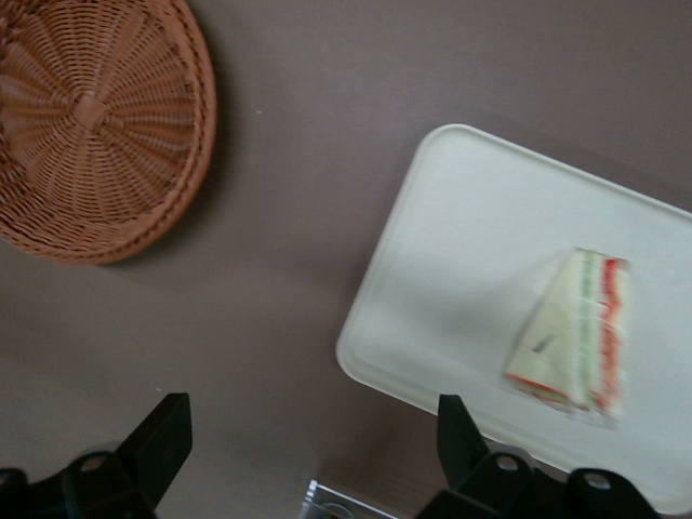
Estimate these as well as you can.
(1) From the camera, how far is the spot at (426, 242)? No need to be exact. Spell it out.
Solution: forty centimetres
(2) From the camera, how far is the spot at (61, 146)? No need to be exact. Spell it out.
Solution: forty-two centimetres
(3) From the camera, how far is the spot at (273, 463)? No need to be exact. Spell it out.
Solution: forty-seven centimetres
(4) From the camera, how far is the spot at (140, 191)? No need to be exact. Spell it out.
Solution: forty-two centimetres
(5) From the camera, how far is the spot at (144, 53)? No need to be exact. Spell it out.
Solution: thirty-nine centimetres
(6) From the camera, how far is the spot at (559, 37)? No need to be exact. Spell it out.
Solution: thirty-five centimetres
(7) More than 20 centimetres between the camera and the spot at (495, 95)? (yes/no)
Solution: yes
(8) What is the true 3D distance from the spot at (144, 53) to the spot at (559, 37)? No need to be exact. Spell it out.
Solution: thirty-seven centimetres
